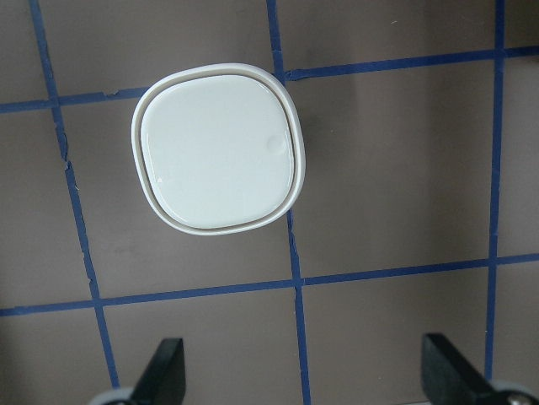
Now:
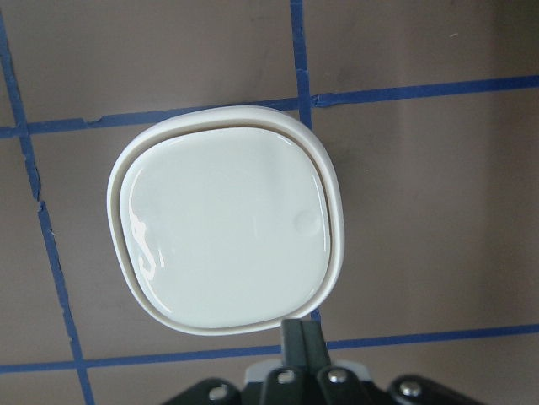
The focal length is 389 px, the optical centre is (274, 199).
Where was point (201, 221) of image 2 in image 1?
[200, 146]
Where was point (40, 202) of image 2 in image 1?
[67, 161]
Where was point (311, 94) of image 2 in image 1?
[284, 70]
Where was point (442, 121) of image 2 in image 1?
[389, 90]
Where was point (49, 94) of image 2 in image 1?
[76, 73]
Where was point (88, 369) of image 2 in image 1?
[103, 307]
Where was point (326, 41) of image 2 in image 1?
[295, 28]
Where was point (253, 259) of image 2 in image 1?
[238, 175]
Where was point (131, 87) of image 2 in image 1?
[142, 66]
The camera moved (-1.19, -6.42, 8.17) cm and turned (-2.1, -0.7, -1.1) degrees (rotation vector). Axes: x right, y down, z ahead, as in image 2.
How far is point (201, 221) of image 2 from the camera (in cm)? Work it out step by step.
Match in image 1: (200, 146)
Lens distortion: small
Without the rotation = (200, 146) rotated by (2.1, 0.7, 1.1) degrees = (206, 130)
Parallax in y = 130 − 221 = -91 px
Pixels from centre = 130 − 199 = -69 px
Depth = (focal length × move down − pixels from centre × move ahead) / parallax = (389 × (-6.42) − (-69) × 8.17) / (-91) = (-2497.38 − (-563.73)) / (-91) = -1933.65 / (-91) = 21.2 cm
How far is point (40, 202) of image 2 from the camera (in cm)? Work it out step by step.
Match in image 1: (67, 161)
Lens distortion: small
Without the rotation = (67, 161) rotated by (2.1, 0.7, 1.1) degrees = (73, 143)
Parallax in y = 143 − 202 = -59 px
Pixels from centre = 143 − 199 = -56 px
Depth = (focal length × move down − pixels from centre × move ahead) / parallax = (389 × (-6.42) − (-56) × 8.17) / (-59) = (-2497.38 − (-457.52)) / (-59) = -2039.86 / (-59) = 34.6 cm
